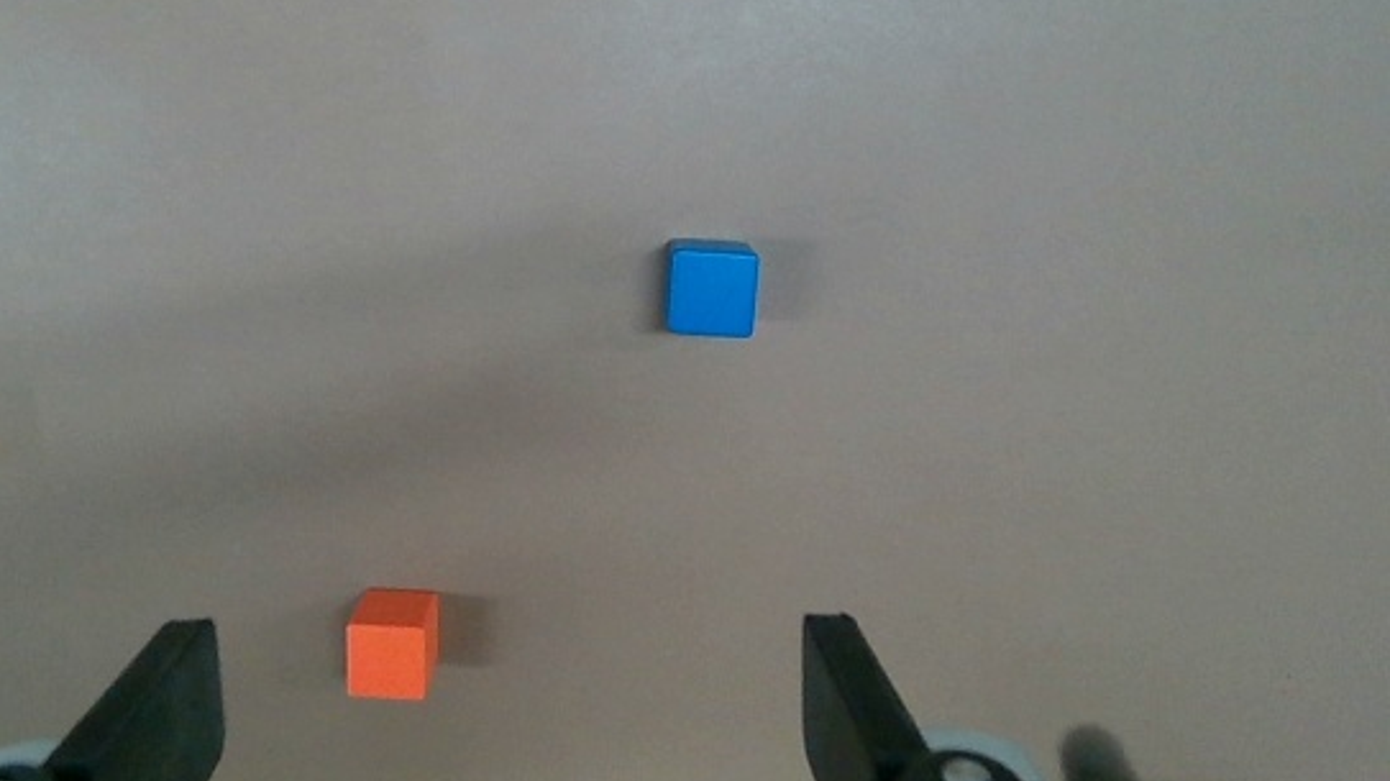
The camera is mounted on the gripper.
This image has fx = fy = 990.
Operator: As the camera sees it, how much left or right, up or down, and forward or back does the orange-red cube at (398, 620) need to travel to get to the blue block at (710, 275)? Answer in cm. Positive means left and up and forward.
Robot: (-19, 22, -6)
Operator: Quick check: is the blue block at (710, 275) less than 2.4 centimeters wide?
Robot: No.
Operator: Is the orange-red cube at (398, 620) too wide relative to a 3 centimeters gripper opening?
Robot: Yes.
